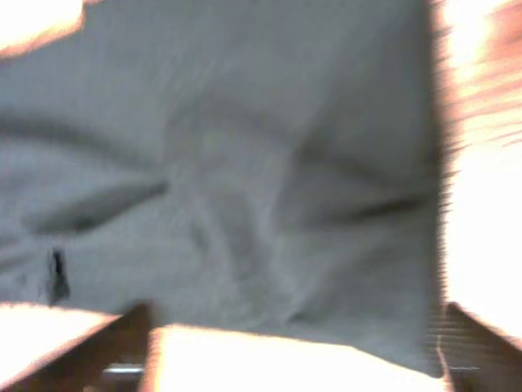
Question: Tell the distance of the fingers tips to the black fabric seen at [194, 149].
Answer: 13cm

